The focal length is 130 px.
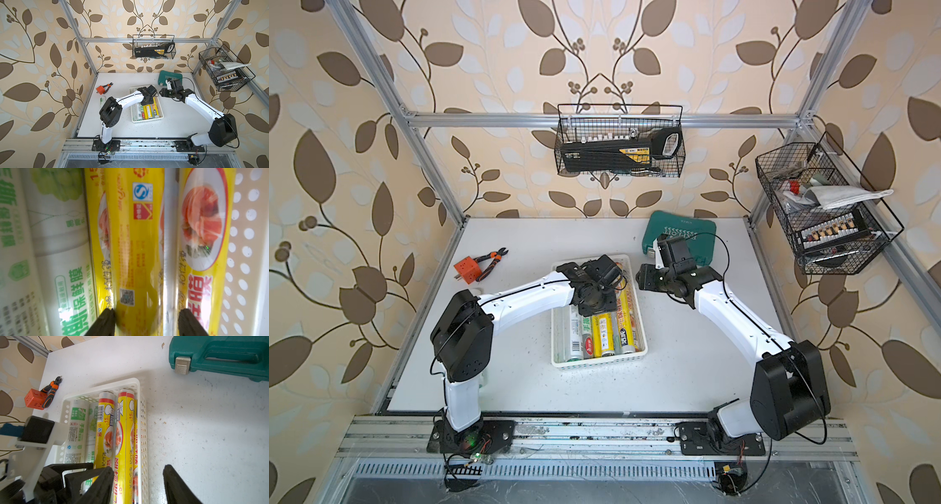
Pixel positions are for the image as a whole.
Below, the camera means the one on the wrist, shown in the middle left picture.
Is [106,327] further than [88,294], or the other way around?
[88,294]

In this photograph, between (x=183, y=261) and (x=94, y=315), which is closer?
(x=183, y=261)

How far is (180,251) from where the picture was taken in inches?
4.08

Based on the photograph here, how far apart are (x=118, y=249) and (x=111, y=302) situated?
0.060 metres

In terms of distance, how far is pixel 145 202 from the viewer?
7.4 centimetres

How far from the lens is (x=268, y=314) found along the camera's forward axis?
222 mm

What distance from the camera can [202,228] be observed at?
0.287ft

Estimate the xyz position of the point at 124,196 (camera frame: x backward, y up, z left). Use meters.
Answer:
(-0.074, 0.030, 0.005)

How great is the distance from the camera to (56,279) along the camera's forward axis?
0.344 ft

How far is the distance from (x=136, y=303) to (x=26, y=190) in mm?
97

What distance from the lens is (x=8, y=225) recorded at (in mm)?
73

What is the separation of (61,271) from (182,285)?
9.5cm

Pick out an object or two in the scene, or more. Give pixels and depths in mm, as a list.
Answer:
- white basket (245, 250): 109 mm

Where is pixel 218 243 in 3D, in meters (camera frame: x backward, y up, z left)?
(-0.088, 0.006, -0.060)

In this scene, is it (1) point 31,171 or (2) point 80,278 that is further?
(2) point 80,278

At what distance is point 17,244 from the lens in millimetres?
78

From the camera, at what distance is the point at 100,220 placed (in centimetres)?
10.9

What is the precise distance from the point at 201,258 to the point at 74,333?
11.7cm
